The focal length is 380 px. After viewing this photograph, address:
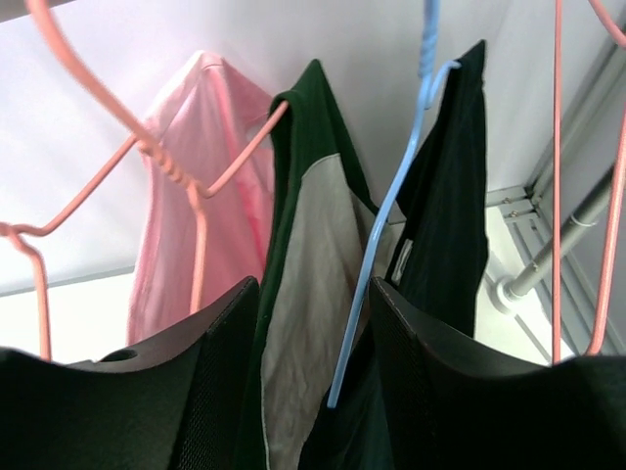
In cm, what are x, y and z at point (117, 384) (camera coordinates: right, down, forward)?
(-2.5, 1.8, 4.7)

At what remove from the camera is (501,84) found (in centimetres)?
49.0

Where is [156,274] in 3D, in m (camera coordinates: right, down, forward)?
(-0.104, 0.024, 0.245)

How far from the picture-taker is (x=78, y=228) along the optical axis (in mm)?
600

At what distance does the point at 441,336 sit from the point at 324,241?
0.231 m

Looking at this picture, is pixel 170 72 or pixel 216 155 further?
pixel 170 72

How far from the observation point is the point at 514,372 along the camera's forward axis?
0.214ft

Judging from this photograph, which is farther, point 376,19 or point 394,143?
point 394,143

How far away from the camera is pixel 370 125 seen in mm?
511

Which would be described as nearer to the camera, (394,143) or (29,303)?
(394,143)

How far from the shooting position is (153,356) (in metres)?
0.073

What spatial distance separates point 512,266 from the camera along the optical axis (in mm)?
610

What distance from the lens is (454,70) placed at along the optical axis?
219mm

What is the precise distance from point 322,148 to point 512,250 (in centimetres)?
46.1

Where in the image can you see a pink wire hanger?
(197,187)

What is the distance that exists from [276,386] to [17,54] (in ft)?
1.287

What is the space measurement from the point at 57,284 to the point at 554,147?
2.969ft

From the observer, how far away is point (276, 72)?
1.383ft

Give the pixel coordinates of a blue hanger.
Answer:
[373,248]
